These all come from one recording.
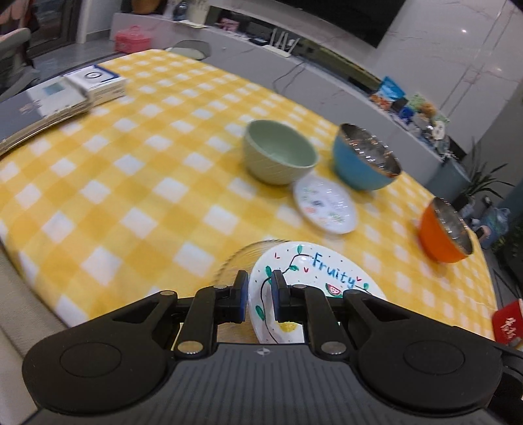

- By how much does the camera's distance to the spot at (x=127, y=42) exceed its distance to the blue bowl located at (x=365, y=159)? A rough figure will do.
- 95 cm
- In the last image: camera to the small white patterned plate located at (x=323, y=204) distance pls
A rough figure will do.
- 31 cm
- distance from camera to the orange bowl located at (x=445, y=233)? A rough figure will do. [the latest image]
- 29 cm
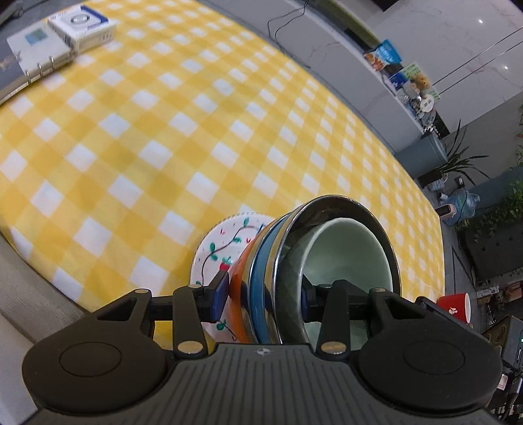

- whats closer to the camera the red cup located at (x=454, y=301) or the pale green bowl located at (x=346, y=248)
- the pale green bowl
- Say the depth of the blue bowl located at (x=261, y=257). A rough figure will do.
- 12 cm
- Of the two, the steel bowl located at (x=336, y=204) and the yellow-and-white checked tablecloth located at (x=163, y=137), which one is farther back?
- the yellow-and-white checked tablecloth
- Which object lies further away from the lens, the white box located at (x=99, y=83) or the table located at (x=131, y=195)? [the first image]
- the white box
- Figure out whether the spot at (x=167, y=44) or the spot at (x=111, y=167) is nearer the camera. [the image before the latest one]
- the spot at (x=111, y=167)
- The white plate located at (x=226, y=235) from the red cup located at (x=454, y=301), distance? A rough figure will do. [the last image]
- 56 cm
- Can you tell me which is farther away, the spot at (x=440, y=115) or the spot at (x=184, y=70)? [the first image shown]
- the spot at (x=440, y=115)
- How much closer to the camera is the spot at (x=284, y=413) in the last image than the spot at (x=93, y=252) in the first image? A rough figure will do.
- 13 cm
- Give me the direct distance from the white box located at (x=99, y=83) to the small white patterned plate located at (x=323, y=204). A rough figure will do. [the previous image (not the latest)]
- 37 cm
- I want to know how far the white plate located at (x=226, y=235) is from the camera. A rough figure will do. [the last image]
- 23 cm
